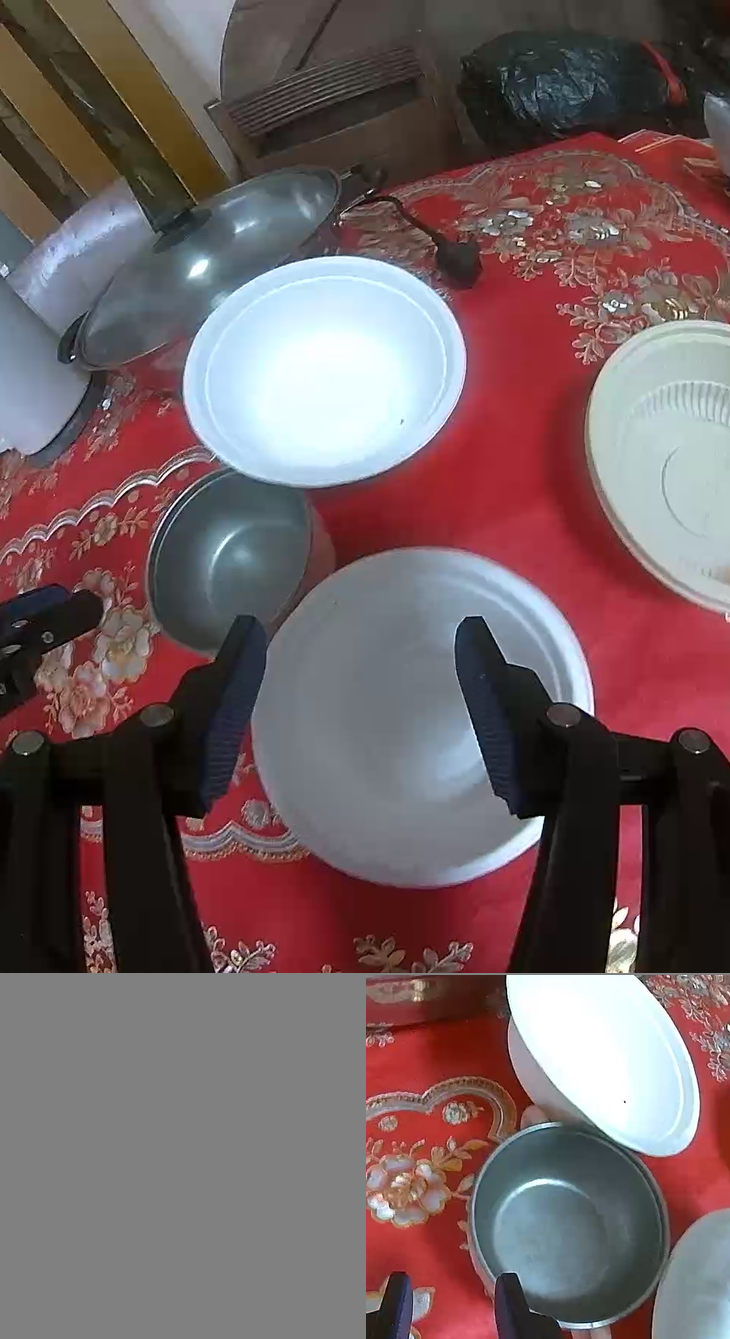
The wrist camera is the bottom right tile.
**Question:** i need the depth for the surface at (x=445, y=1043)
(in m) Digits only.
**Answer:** 0.263

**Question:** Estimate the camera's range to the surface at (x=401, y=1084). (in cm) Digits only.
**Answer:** 23.8

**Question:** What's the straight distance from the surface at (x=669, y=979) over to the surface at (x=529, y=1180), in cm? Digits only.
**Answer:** 31.7

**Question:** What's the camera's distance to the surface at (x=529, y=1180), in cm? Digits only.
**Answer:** 21.6

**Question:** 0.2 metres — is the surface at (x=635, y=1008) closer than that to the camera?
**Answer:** No

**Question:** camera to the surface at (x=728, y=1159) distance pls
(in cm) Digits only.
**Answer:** 28.8

